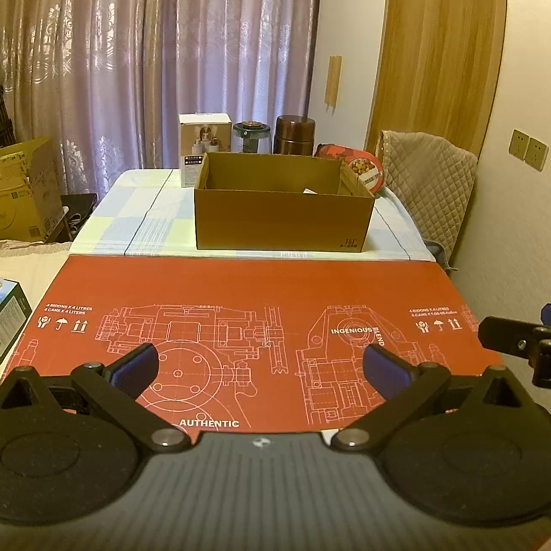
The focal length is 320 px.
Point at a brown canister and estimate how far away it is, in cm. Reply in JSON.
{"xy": [295, 134], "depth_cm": 77.5}
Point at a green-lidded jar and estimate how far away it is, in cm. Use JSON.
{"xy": [252, 136], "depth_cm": 77.0}
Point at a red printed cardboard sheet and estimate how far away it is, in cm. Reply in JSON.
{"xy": [252, 305], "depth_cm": 49.2}
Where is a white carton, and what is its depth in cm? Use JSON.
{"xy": [204, 138], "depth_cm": 74.2}
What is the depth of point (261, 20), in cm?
121.2
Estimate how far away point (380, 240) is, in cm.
67.7
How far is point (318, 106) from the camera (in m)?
1.336
